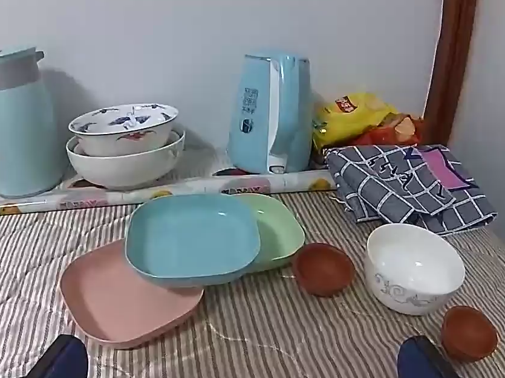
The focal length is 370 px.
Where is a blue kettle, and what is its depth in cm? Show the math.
Position in the image: (271, 122)
Endpoints: (234, 108), (312, 117)
Span in pixels = √((312 − 234)² + (117 − 108)²) = 79 px
Actual span ≈ 12.9 cm
Distance from the camera = focal length × actual span / span in pixels = 370 × 12.9 / 79 = 60.4 cm
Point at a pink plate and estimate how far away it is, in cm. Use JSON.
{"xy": [120, 310], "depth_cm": 37.5}
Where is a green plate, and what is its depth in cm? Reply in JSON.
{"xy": [281, 233], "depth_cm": 49.0}
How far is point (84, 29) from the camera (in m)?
0.538
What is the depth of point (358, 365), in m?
0.335
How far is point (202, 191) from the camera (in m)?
0.545
